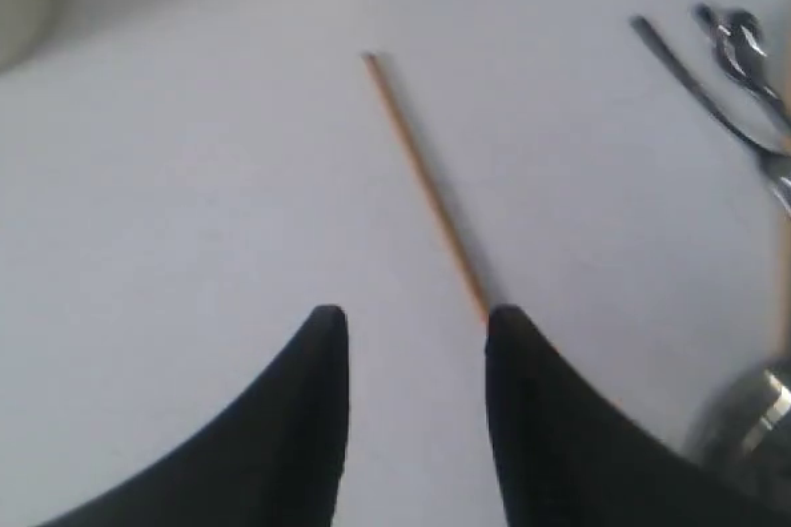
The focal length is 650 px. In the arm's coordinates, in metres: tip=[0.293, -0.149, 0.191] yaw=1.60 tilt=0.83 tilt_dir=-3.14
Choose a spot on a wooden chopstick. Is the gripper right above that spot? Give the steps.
Wooden chopstick: at (456, 248)
Where the gripper would land: (398, 445)
Gap right in the image ≈ 0.027 m
Gap up in the image ≈ 0.088 m
Image right, in the arm's axes = (cos(yaw), sin(yaw)) = (cos(1.60), sin(1.60)) = (-0.029, 1.000)
Image up, in the arm's axes = (-sin(yaw), cos(yaw)) = (-1.000, -0.029)
Move = gap right × image right + gap up × image up = 0.027 × (-0.029, 1.000) + 0.088 × (-1.000, -0.029) = (-0.089, 0.024) m
New position = tip + move = (0.293, -0.149) + (-0.089, 0.024) = (0.204, -0.125) m
Length of the move = √((-0.089)² + 0.024²) = 0.092 m
Lined up (within 0.02 m)? 0.092 ≥ 0.02, so no
